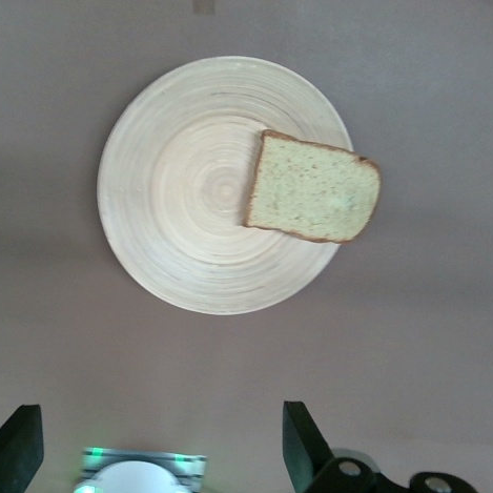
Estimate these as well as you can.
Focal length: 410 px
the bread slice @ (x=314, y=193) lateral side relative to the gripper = right
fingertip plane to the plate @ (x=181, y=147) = 12.9 inches
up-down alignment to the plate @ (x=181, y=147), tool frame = 6.4 inches up
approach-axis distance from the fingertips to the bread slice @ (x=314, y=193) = 12.3 inches
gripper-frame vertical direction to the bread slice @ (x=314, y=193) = up
